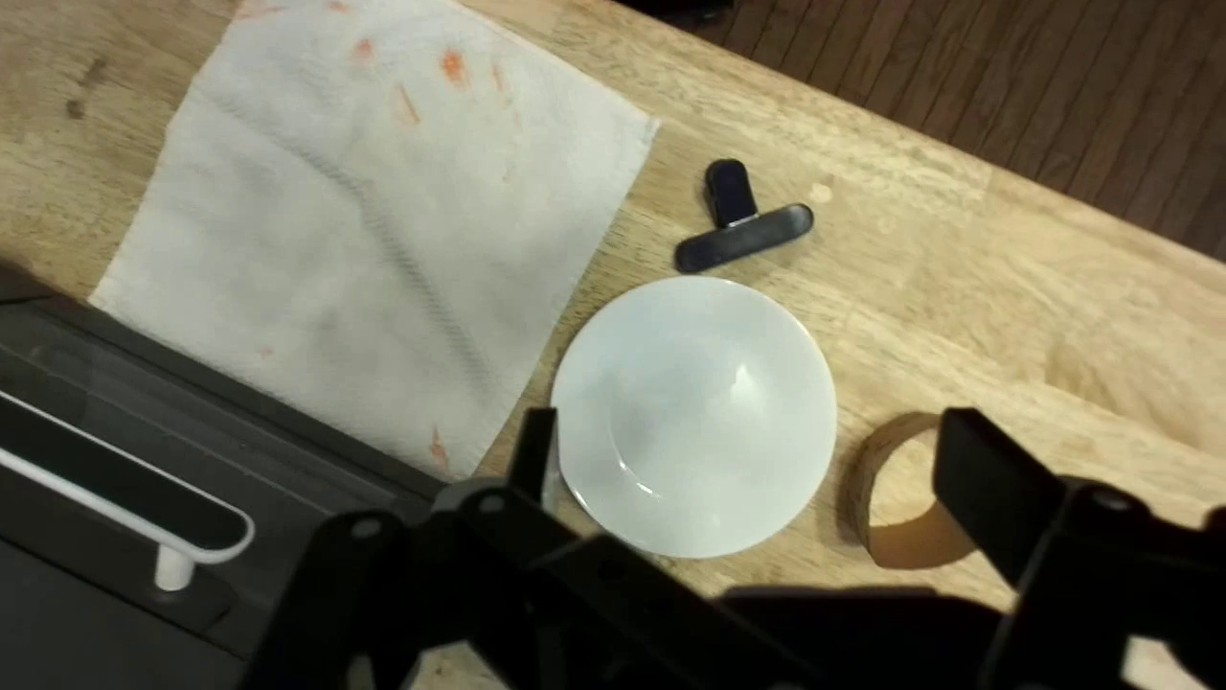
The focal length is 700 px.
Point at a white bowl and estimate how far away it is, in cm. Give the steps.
Pixel: (692, 386)
Endpoints: (679, 278), (713, 556)
Span in pixels = √((713 − 679)² + (556 − 278)²) = 280 px
Physical span ≈ 17.0 cm
Depth = focal length × physical span / span in pixels = 700 × 17.0 / 280 = 42.5 cm
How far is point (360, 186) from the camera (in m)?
0.45
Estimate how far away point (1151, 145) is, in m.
1.32
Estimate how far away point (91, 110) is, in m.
0.46
